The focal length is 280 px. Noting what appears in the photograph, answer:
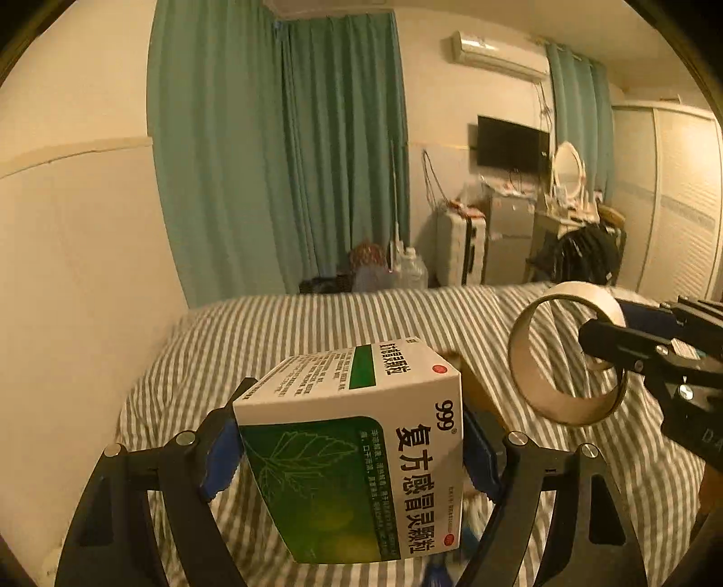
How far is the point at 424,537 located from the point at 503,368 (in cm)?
44.7

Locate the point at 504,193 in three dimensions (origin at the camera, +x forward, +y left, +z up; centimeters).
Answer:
(165.8, -110.4, 83.5)

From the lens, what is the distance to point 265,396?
0.305ft

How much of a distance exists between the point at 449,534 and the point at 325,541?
0.173 ft

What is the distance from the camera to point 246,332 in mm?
546

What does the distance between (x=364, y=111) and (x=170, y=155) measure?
5.745 ft

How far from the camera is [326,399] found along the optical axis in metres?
0.088

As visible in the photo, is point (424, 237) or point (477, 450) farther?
point (424, 237)

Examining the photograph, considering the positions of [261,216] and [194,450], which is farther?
[261,216]

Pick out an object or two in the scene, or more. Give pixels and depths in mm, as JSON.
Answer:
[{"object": "bed", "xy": [271, 334], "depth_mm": 565}, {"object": "medicine box", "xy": [357, 434], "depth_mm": 87}]

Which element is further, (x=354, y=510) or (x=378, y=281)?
(x=378, y=281)

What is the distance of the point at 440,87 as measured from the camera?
5.197 ft

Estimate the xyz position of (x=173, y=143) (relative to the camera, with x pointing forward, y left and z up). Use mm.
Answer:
(624, 554, 518)

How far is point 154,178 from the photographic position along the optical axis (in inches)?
20.34

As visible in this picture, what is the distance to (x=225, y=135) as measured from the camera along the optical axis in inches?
36.21

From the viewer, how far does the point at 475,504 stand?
25.4 cm

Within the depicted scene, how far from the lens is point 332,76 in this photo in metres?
1.620

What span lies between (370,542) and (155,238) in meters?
0.733
